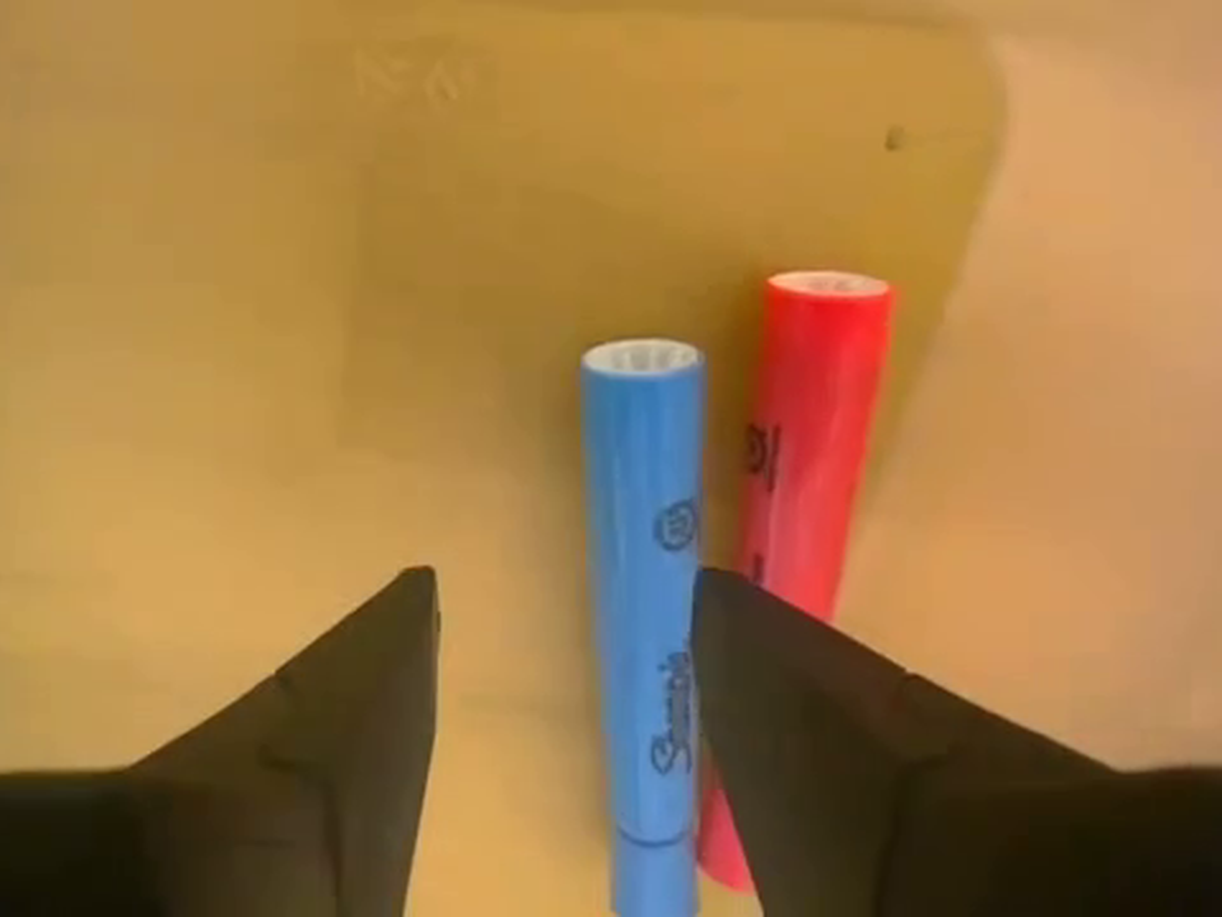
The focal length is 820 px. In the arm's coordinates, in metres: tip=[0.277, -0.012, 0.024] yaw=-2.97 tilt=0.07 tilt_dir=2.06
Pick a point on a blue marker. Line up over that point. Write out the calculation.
Blue marker: at (642, 373)
Where the gripper would land: (547, 484)
Error right in the image ≈ 0.012 m
Error up in the image ≈ 0.025 m
Image right, in the arm's axes = (cos(yaw), sin(yaw)) = (cos(-2.97), sin(-2.97)) = (-0.985, -0.171)
Image up, in the arm's axes = (-sin(yaw), cos(yaw)) = (0.171, -0.985)
Move = error right * image right + error up * image up = 0.012 * (-0.985, -0.171) + 0.025 * (0.171, -0.985) = (-0.008, -0.027) m
Target = tip + move = (0.277, -0.012) + (-0.008, -0.027) = (0.269, -0.039) m
Length of the move = sqrt((-0.008)^2 + (-0.027)^2) = 0.028 m
Lined up to begin with (within 0.02 m)? 0.028 >= 0.02, so no
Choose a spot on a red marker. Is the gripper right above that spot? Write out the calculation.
Red marker: at (823, 345)
Where the gripper would land: (547, 484)
Error right in the image ≈ 0.038 m
Error up in the image ≈ 0.029 m
Image right, in the arm's axes = (cos(yaw), sin(yaw)) = (cos(-2.97), sin(-2.97)) = (-0.985, -0.171)
Image up, in the arm's axes = (-sin(yaw), cos(yaw)) = (0.171, -0.985)
Move = error right * image right + error up * image up = 0.038 * (-0.985, -0.171) + 0.029 * (0.171, -0.985) = (-0.032, -0.035) m
Target = tip + move = (0.277, -0.012) + (-0.032, -0.035) = (0.245, -0.047) m
Length of the move = sqrt((-0.032)^2 + (-0.035)^2) = 0.047 m
Lined up (within 0.02 m)? 0.047 >= 0.02, so no
